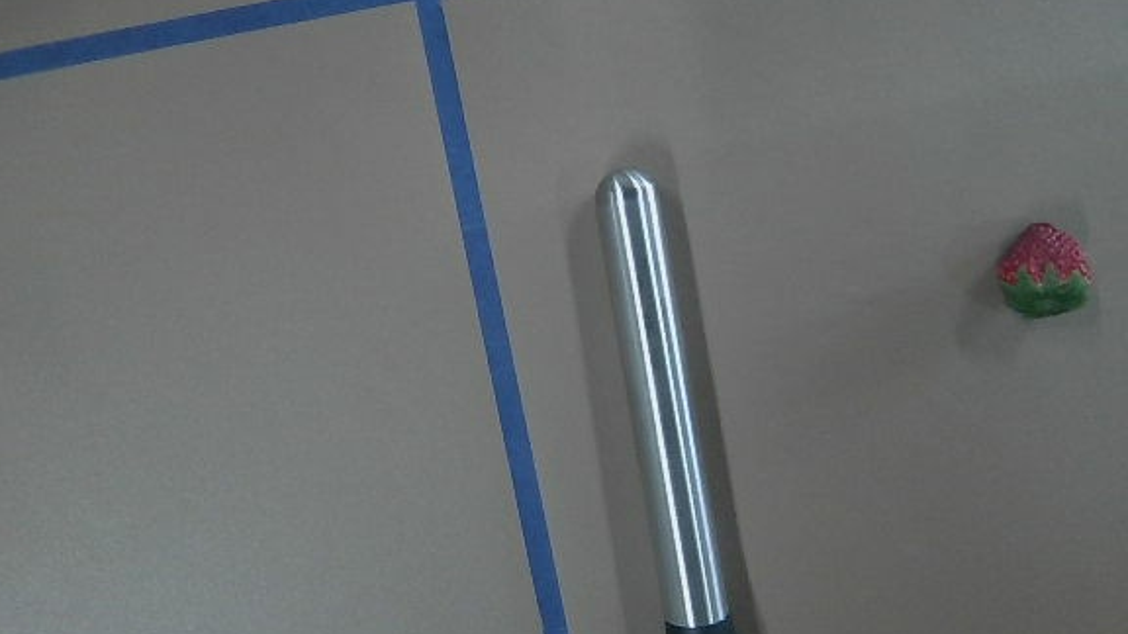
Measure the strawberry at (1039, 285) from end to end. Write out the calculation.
Actual size ≈ 3.3 cm
Endpoints: (1020, 311), (1074, 239)
Size in pixels = √((1074 - 1020)² + (311 - 239)²) = 90 px
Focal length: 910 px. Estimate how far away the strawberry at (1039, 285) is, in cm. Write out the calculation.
Distance from the camera = focal length · actual size / size in pixels = 910 · 3.3 / 90 = 33.4 cm
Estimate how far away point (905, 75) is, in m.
0.35
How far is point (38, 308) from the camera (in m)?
0.35
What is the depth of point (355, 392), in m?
0.35
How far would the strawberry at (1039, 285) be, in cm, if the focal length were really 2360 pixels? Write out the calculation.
Distance from the camera = focal length · actual size / size in pixels = 2360 · 3.3 / 90 = 86.5 cm
